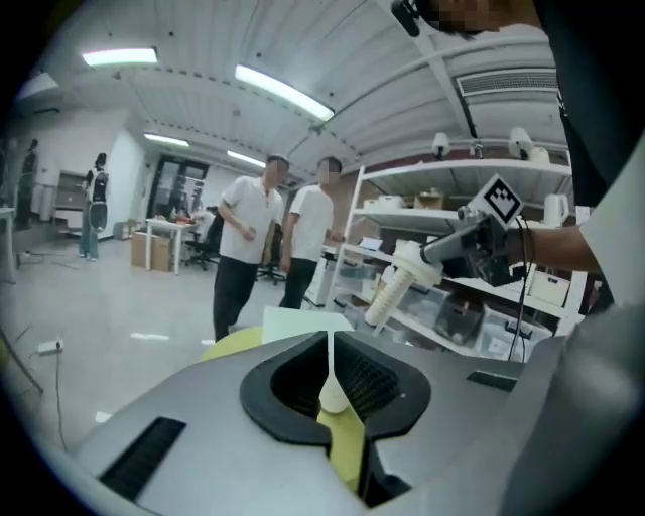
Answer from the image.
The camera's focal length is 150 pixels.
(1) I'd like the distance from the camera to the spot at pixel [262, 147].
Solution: 3123 mm.
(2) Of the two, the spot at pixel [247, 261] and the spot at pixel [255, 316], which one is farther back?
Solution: The spot at pixel [255, 316].
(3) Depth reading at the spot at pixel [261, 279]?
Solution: 2757 mm.
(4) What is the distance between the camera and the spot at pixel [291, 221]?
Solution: 1121 mm.
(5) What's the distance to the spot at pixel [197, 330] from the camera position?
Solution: 1057 mm.
